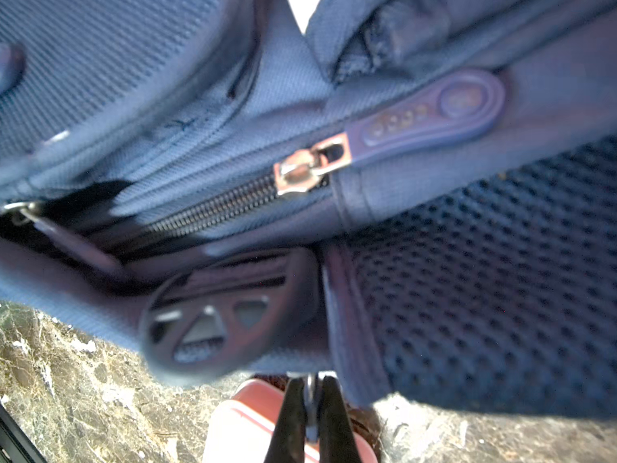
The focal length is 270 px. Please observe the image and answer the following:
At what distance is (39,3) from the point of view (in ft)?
0.301

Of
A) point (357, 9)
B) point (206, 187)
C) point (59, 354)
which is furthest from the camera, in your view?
point (59, 354)

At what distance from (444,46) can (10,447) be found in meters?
0.490

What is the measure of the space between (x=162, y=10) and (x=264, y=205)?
0.183 feet

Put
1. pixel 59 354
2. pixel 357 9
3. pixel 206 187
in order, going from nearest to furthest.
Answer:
pixel 357 9
pixel 206 187
pixel 59 354

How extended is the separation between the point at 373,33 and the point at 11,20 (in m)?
0.123

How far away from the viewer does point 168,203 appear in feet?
0.303

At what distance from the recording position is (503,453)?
119mm

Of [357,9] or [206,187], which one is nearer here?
[357,9]

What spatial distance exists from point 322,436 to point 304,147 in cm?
7.1

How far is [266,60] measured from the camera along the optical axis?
7.7 cm

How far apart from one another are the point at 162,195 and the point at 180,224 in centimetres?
1.0

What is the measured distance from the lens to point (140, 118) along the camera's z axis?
0.075 m

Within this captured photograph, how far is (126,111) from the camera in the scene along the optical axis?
73 mm

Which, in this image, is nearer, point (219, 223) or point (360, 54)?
point (360, 54)

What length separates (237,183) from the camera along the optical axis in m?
0.083

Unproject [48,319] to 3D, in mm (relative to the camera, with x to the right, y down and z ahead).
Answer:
(-239, 76, 248)

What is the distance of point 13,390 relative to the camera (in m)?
0.280

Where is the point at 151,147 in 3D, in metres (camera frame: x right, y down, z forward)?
(-0.049, -0.024, 0.085)

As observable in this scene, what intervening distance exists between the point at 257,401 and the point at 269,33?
5.96 inches

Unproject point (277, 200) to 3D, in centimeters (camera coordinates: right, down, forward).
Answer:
(-0.9, -0.8, 8.3)

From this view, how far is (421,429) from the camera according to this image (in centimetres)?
13.1

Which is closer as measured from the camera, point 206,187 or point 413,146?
point 413,146
